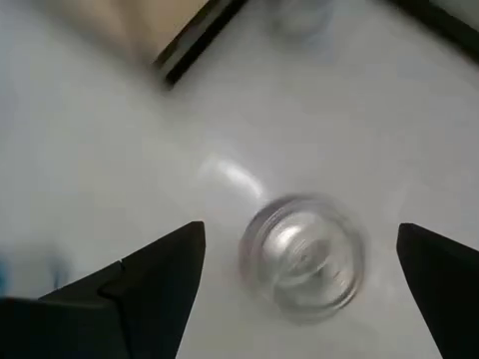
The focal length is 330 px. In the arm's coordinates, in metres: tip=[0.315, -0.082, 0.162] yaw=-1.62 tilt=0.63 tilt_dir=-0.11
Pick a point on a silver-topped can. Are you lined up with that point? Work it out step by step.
Silver-topped can: at (301, 254)
Where the gripper would land if lowered straight down: (276, 255)
Gap right in the image ~ 0.019 m
Gap up in the image ~ 0.000 m
Image right, in the arm's axes = (cos(yaw), sin(yaw)) = (cos(-1.62), sin(-1.62)) = (-0.049, -0.999)
Image up, in the arm's axes = (-sin(yaw), cos(yaw)) = (0.999, -0.049)
Move = gap right * image right + gap up * image up = 0.019 * (-0.049, -0.999) + 0.000 * (0.999, -0.049) = (-0.001, -0.019) m
Goal = tip + move = (0.315, -0.082) + (-0.001, -0.019) = (0.314, -0.101) m
Length of the move = sqrt((-0.001)**2 + (-0.019)**2) = 0.019 m
Lined up (within 0.02 m)? 0.019 < 0.02, so yes
